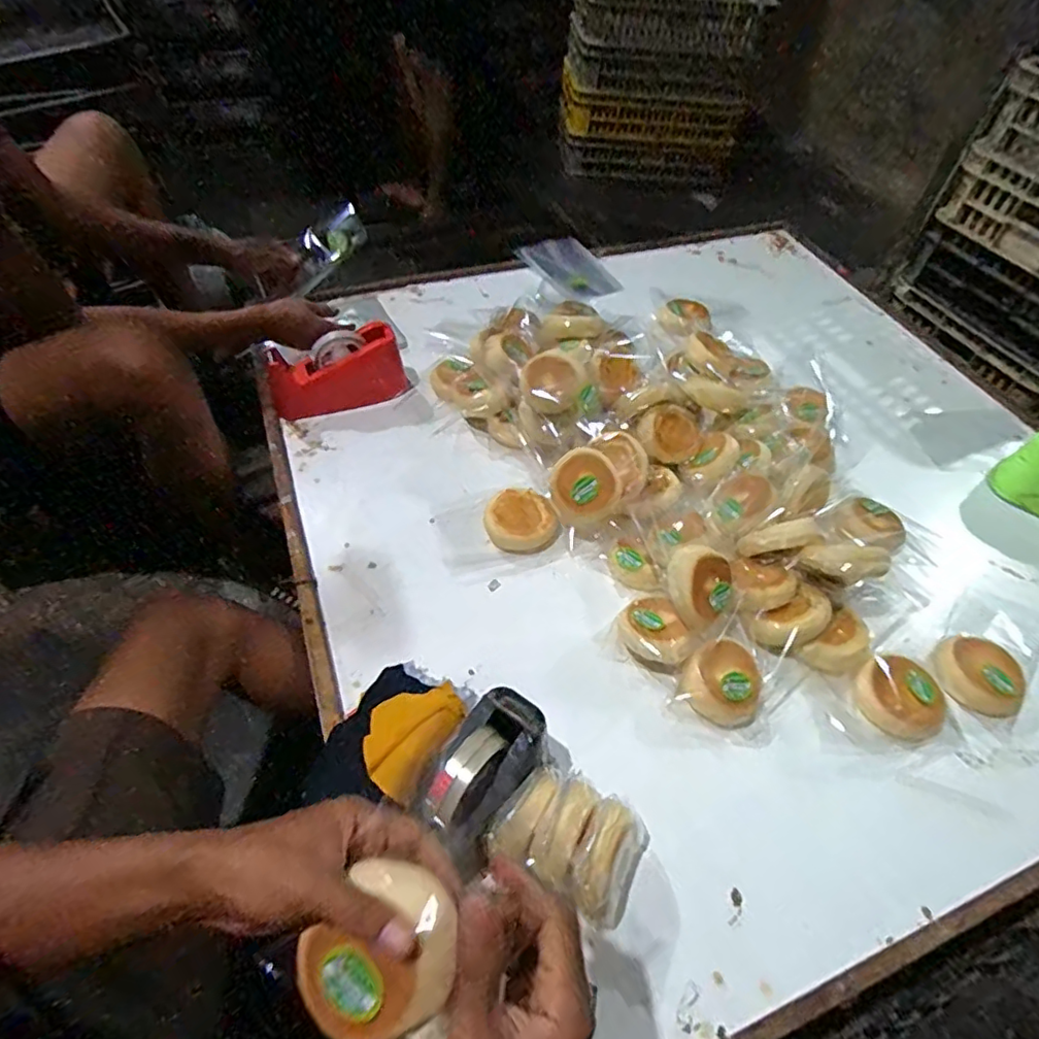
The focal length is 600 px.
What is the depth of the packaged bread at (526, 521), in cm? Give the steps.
Opposite edges: (483, 522), (559, 522)
Physical size ~ 10.3 cm
Apparent size = 559 - 483 = 76 px
Distance = focal length * physical size / apparent size = 600 * 10.3 / 76 = 81.3 cm
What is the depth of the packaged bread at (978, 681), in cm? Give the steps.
Opposite edges: (935, 676), (1025, 676)
Physical size ~ 10.5 cm
Apparent size = 1025 - 935 = 90 px
Distance = focal length * physical size / apparent size = 600 * 10.5 / 90 = 70.0 cm
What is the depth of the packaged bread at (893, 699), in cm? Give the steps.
Opposite edges: (853, 699), (946, 699)
Physical size ~ 10.4 cm
Apparent size = 946 - 853 = 93 px
Distance = focal length * physical size / apparent size = 600 * 10.4 / 93 = 67.1 cm
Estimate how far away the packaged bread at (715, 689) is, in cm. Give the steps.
Opposite edges: (721, 638), (721, 727)
Physical size ~ 10.0 cm
Apparent size = 727 - 638 = 89 px
Distance = focal length * physical size / apparent size = 600 * 10.0 / 89 = 67.4 cm
